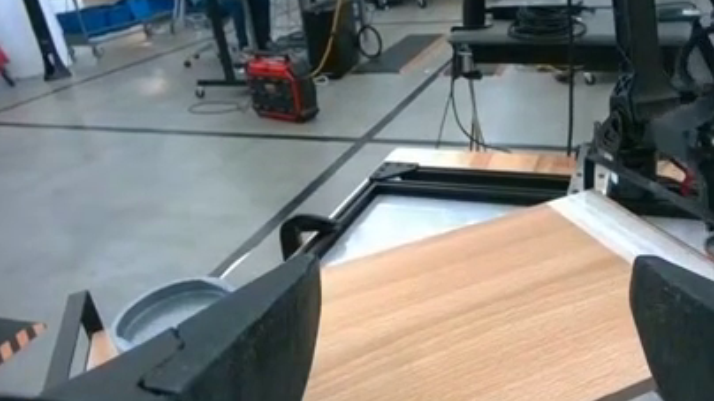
Input: Depth of point (331, 13) from the viewer (meters)? Number only.
Output: 4.49
Input: Depth estimate for point (172, 99), please. In meters, please. Number only.
Output: 4.66
Input: Would you say point (106, 285) lies more than 6 metres from where the camera is? Answer yes or no.
Output: no
Input: Point (151, 235) to point (172, 99), how far (meters)? Number only.
Output: 2.20
Input: What is the depth value of point (230, 85) (meters)? Number only.
Output: 4.60
Input: Camera distance of point (151, 235) (meters)? Number only.
Output: 2.75
